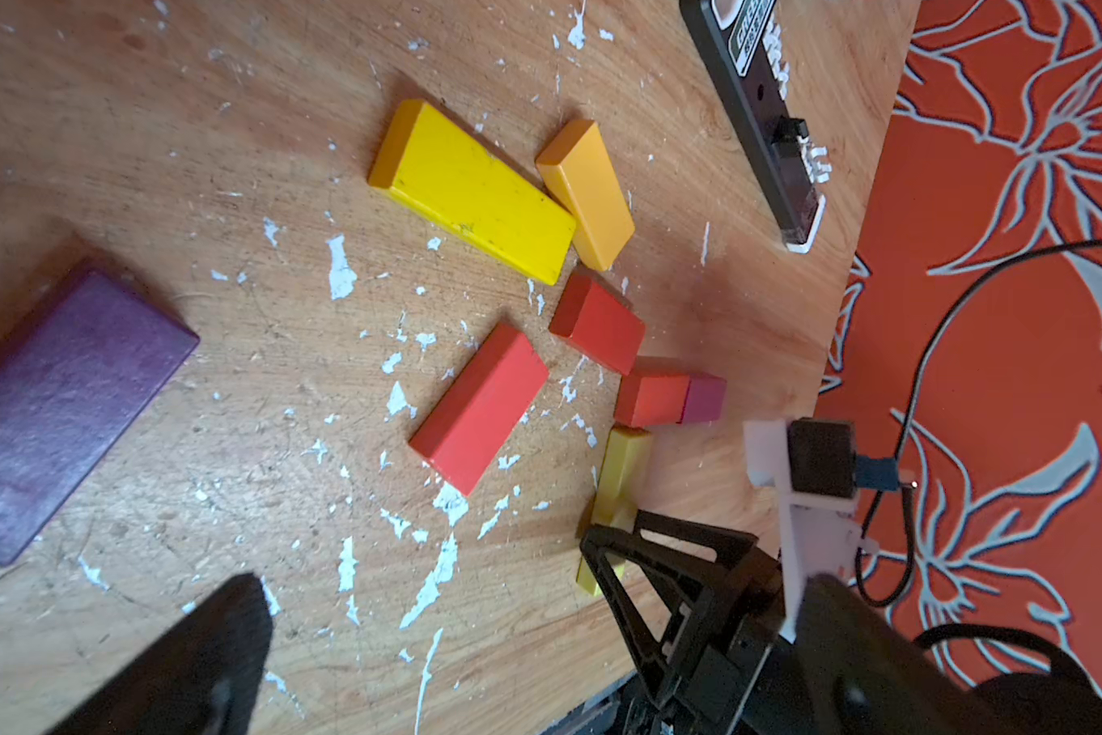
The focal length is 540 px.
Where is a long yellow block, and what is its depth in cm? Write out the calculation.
Pixel: (437, 172)
Opposite edges: (454, 233), (499, 159)
Apparent size = sqrt((499 - 454)^2 + (233 - 159)^2) = 87 px
Actual size ≈ 3.0 cm
Depth = focal length * actual size / apparent size = 540 * 3.0 / 87 = 18.6 cm
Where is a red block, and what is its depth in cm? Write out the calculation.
Pixel: (475, 418)
Opposite edges: (437, 470), (531, 345)
Apparent size = sqrt((531 - 437)^2 + (470 - 345)^2) = 156 px
Actual size ≈ 6.0 cm
Depth = focal length * actual size / apparent size = 540 * 6.0 / 156 = 20.8 cm
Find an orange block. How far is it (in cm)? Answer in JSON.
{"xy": [653, 391], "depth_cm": 31.6}
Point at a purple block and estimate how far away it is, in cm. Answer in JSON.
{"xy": [6, 448], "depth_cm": 11.5}
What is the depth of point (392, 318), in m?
0.195
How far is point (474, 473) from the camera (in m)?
0.220
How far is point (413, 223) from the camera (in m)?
0.193
